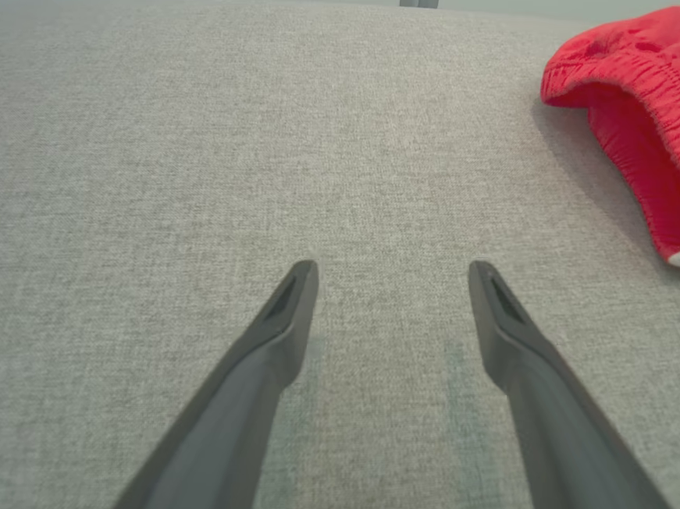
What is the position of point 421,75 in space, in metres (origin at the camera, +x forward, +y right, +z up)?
(0.226, 0.050, 0.109)

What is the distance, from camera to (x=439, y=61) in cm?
24.0

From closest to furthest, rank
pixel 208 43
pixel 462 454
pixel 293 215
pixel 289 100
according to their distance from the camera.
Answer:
pixel 462 454, pixel 293 215, pixel 289 100, pixel 208 43

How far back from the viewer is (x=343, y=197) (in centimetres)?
16.2

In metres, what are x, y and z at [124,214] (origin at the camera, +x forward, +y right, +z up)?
(0.157, -0.084, 0.016)

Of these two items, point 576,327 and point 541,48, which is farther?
point 541,48

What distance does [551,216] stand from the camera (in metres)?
0.156

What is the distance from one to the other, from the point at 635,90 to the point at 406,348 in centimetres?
13.4

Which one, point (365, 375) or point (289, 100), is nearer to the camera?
point (365, 375)

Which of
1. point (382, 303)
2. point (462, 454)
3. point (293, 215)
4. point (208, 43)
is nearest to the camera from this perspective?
point (462, 454)

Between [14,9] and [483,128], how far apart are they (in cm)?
36.6

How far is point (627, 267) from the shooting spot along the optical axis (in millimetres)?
140

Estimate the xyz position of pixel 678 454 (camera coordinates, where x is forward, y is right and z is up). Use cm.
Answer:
(10.5, 10.6, -6.3)

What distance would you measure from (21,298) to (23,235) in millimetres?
30

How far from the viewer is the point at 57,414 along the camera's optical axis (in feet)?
0.381

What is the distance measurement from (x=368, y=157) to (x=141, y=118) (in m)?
0.113

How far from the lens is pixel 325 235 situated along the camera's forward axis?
151mm

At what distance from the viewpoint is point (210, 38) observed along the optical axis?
258 millimetres

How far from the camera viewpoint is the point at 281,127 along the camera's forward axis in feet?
0.627

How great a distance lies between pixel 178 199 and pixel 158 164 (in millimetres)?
25

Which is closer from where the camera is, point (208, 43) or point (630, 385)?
point (630, 385)

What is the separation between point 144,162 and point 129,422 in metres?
0.111

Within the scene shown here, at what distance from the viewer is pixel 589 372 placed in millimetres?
119
